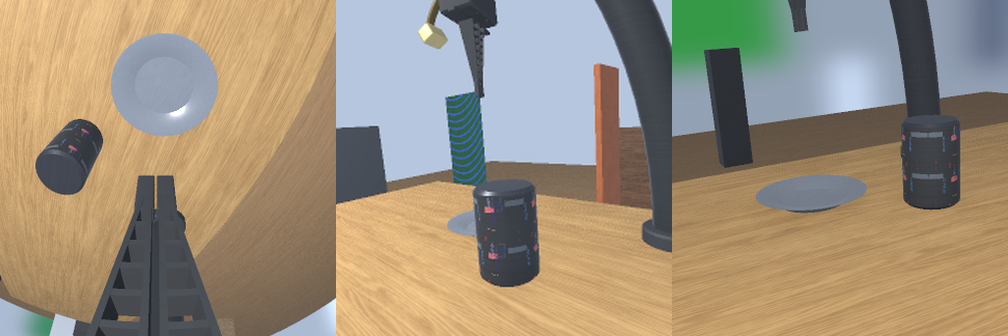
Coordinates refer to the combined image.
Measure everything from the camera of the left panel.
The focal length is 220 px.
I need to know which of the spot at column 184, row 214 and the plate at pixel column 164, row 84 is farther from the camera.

The spot at column 184, row 214 is deeper.

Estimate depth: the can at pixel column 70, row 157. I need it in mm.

Roughly 254 mm from the viewpoint.

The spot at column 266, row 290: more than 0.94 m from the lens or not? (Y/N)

Y

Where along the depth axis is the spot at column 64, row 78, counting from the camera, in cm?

The depth is 29.9 cm.

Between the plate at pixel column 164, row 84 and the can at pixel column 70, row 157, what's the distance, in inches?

They're about 6.6 in apart.

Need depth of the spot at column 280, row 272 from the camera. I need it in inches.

Looks like 76.1 in.

